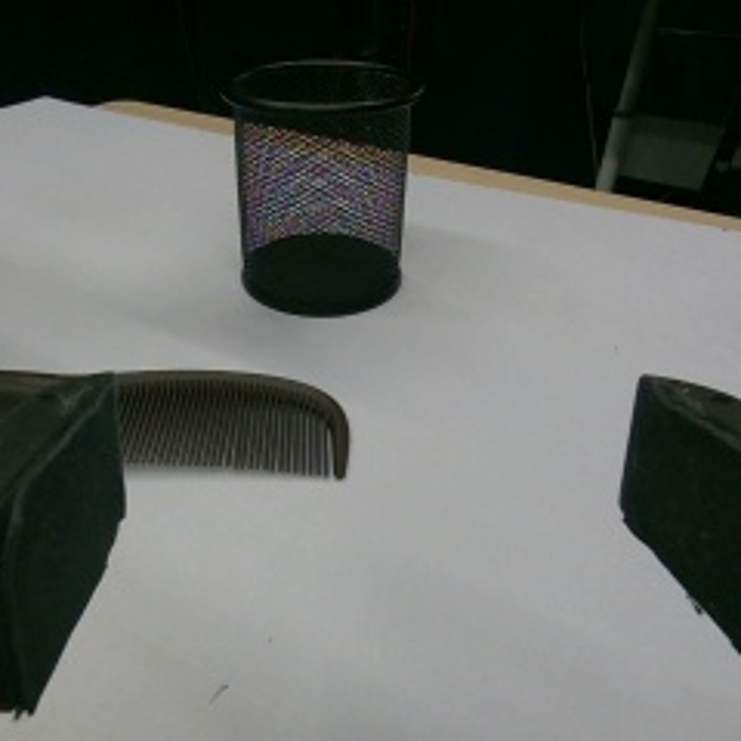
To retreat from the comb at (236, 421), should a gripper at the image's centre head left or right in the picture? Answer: Right
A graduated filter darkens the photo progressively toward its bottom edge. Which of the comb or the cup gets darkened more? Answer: The comb
